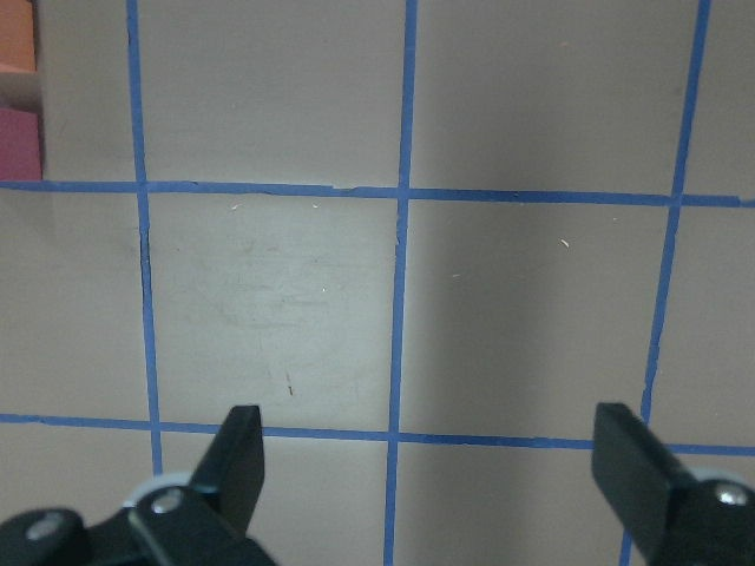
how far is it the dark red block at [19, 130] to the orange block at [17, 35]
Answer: 7.8 centimetres.
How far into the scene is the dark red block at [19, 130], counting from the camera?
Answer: 47.6 centimetres.
